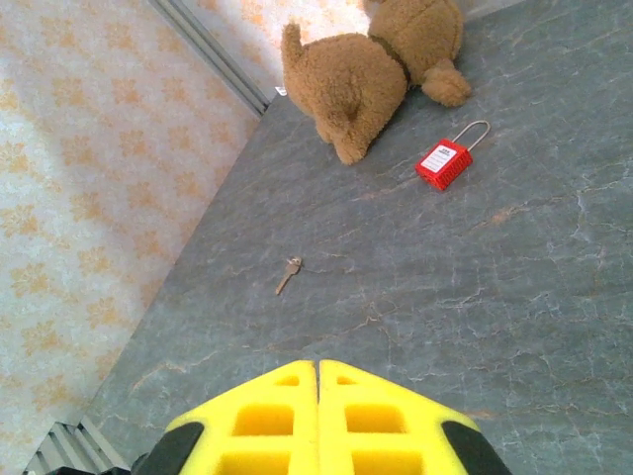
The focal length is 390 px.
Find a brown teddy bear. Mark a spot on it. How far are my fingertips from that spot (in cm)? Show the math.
Where the fingertips would meet: at (322, 379), depth ≈ 9.3 cm
Brown teddy bear: at (348, 81), depth ≈ 45.7 cm
Ahead = object depth − fingertip depth = 45.7 − 9.3 = 36.4 cm
Right of the fingertips ≈ 3.3 cm
Down from the fingertips ≈ -21.6 cm
Distance = √(ahead² + right² + down²) = √(36.4² + 3.3² + (-21.6)²) = 42.5 cm
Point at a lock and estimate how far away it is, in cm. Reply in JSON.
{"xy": [449, 157], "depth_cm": 39.4}
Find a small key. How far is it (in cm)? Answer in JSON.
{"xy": [293, 267], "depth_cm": 47.7}
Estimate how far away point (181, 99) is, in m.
0.772
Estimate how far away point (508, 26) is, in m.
0.488
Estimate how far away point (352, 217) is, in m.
0.466
